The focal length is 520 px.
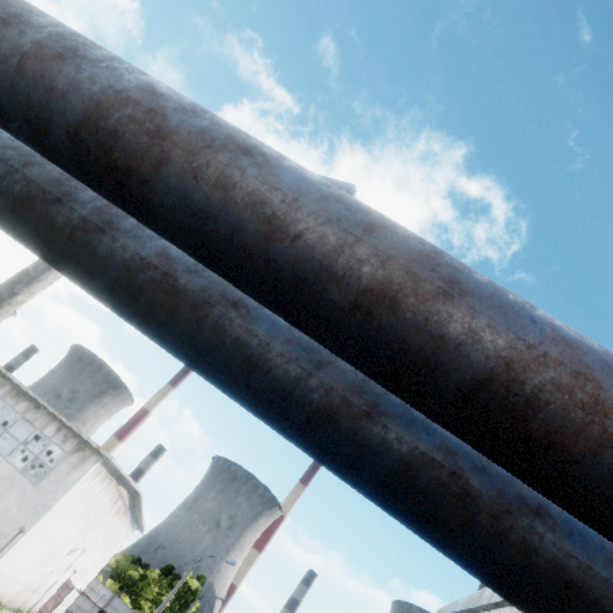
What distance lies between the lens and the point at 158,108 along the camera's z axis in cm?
215

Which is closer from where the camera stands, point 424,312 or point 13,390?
point 424,312

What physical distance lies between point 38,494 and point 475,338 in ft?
91.8

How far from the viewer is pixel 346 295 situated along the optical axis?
1.88 m

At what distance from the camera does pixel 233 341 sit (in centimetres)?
280

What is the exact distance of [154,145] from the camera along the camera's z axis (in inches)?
82.1

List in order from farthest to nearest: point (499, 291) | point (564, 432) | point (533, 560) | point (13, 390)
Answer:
point (13, 390), point (533, 560), point (499, 291), point (564, 432)

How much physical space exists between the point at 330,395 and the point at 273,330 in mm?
478

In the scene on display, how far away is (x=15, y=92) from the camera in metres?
2.27

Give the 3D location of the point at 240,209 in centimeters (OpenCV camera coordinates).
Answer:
(-25, -36, 199)

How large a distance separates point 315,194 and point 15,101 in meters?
1.39

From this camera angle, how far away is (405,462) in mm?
2561

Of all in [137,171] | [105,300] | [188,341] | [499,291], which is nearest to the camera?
[499,291]

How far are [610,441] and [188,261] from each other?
2272 mm

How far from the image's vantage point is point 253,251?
1.99 m

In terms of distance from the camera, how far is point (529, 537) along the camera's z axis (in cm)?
243

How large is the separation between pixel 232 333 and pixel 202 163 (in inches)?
41.1

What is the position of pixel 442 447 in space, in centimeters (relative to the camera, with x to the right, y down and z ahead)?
(69, 71, 260)

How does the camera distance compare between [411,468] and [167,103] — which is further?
[411,468]

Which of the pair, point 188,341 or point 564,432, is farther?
point 188,341

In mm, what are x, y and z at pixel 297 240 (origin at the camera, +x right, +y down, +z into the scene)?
(-33, -238, 1929)

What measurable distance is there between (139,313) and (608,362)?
91.5 inches

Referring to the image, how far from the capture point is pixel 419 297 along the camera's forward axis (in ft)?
5.99
